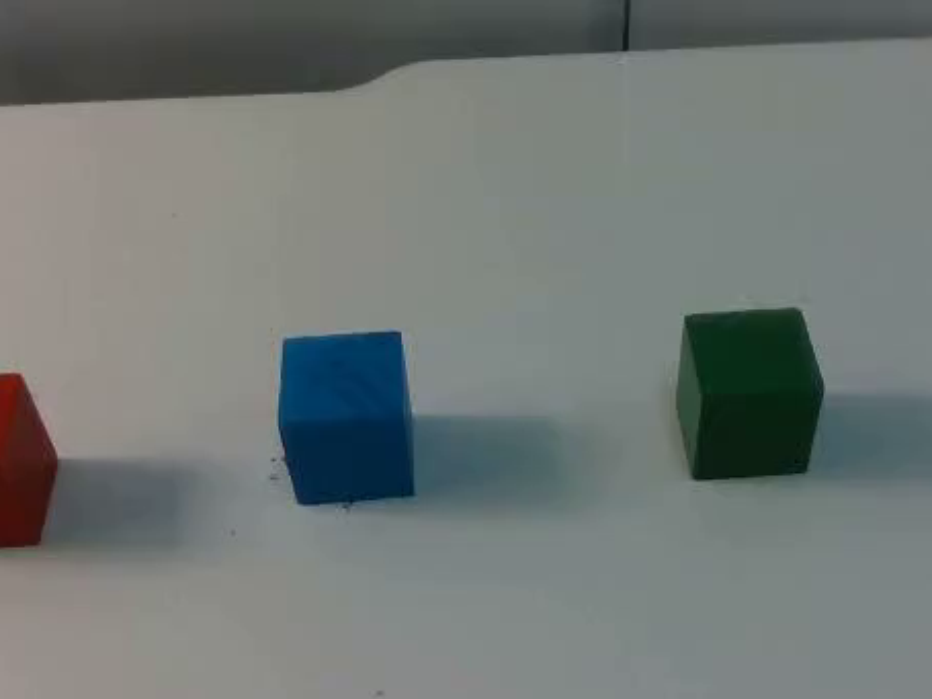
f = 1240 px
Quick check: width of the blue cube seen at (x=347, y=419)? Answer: That'd be about 2.0 inches.
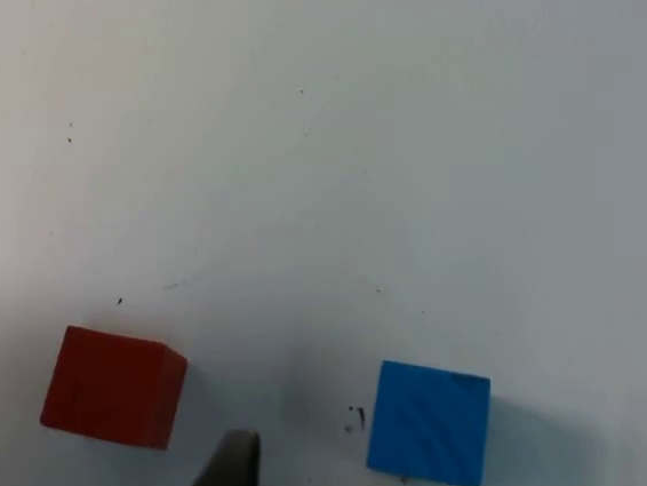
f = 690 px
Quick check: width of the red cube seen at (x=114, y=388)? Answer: That'd be about 2.6 inches.
